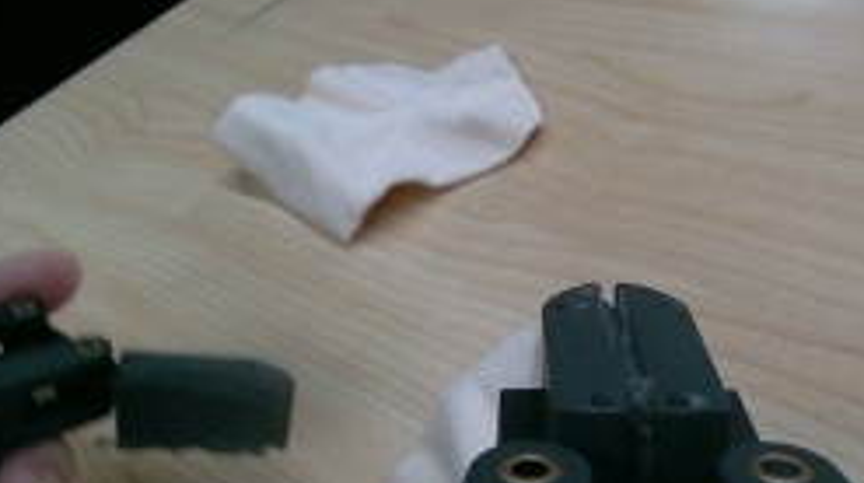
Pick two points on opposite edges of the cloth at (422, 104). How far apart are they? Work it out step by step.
Real size ≈ 10.8 cm
Endpoints: (265, 183), (509, 61)
Size in pixels = √((509 − 265)² + (183 − 61)²) = 273 px
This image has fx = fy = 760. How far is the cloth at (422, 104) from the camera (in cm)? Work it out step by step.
Depth = focal length × real size ÷ size in pixels = 760 × 10.8 ÷ 273 = 30.1 cm
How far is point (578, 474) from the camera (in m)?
0.072
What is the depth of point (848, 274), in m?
0.212
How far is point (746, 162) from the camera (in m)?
0.251
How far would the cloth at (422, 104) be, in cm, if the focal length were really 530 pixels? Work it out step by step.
Depth = focal length × real size ÷ size in pixels = 530 × 10.8 ÷ 273 = 21.0 cm
